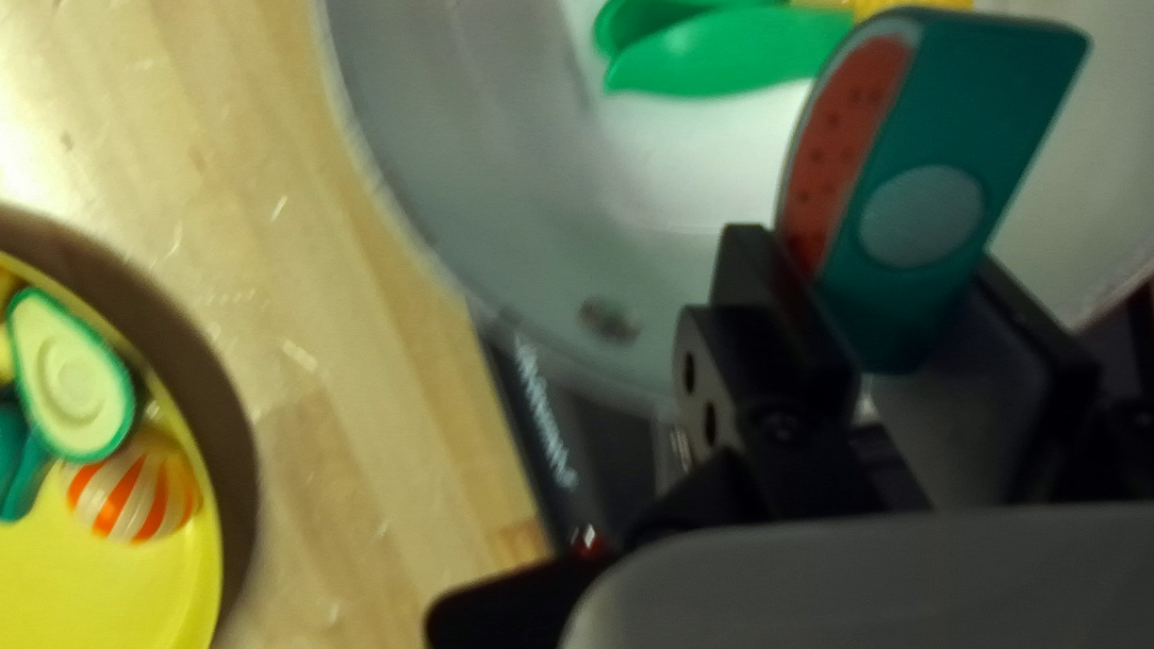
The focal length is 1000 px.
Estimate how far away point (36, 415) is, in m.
0.370
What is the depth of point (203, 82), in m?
0.354
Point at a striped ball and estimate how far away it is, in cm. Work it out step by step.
Pixel: (131, 490)
Edge pixels: (77, 519), (190, 465)
Apparent size = √((190 - 77)² + (519 - 465)²) = 125 px
Actual size ≈ 4.5 cm
Depth = focal length · actual size / apparent size = 1000 · 4.5 / 125 = 36.0 cm
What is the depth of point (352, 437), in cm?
39.3
